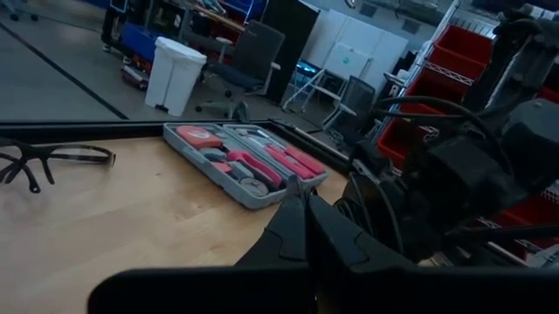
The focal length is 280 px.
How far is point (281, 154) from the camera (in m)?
0.536
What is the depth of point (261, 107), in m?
3.642
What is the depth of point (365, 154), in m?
0.299
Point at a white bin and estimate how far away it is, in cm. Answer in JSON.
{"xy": [179, 61], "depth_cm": 244.0}
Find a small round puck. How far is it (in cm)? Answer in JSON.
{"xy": [253, 186], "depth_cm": 38.3}
